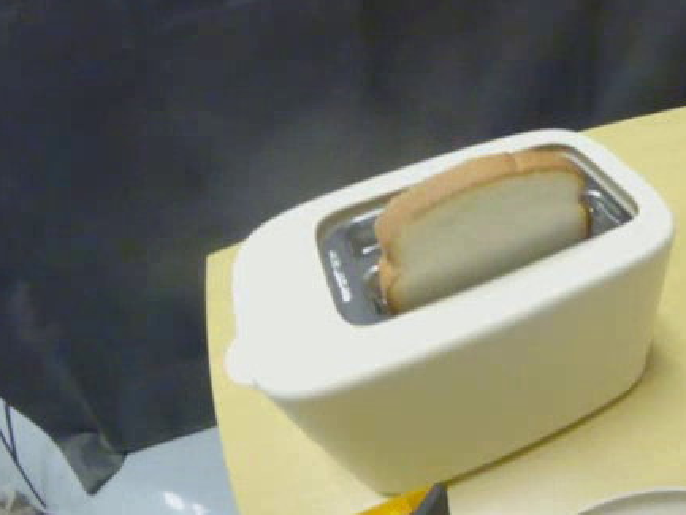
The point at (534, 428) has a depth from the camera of 280 millimeters.
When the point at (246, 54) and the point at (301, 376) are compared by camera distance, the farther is the point at (246, 54).
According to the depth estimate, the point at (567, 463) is 286 millimeters from the camera.
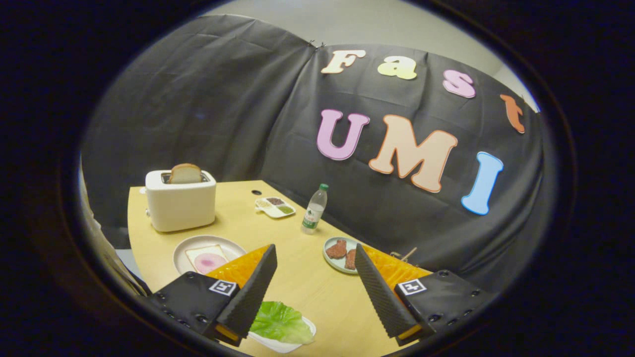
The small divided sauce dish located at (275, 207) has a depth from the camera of 711 millimeters.
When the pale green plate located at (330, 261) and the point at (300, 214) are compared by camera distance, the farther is the point at (300, 214).
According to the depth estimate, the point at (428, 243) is 593 millimeters from the camera.
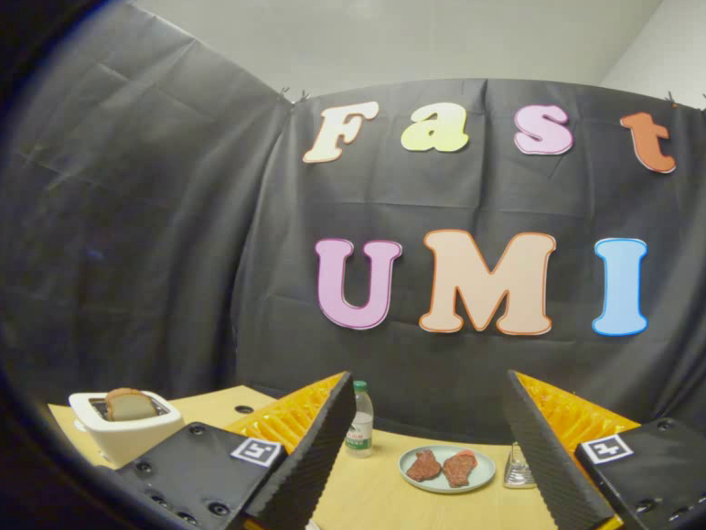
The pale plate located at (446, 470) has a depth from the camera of 463 millimeters.
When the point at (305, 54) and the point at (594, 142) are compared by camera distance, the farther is the point at (305, 54).
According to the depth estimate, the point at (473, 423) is 686 millimeters from the camera.
